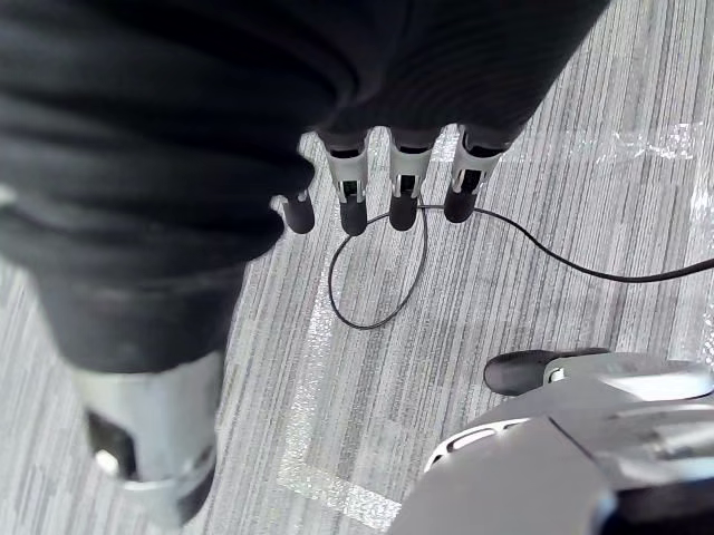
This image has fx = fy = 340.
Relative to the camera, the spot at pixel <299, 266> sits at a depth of 735 mm.
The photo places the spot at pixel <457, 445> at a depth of 173 mm.
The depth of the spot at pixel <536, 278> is 559 mm.
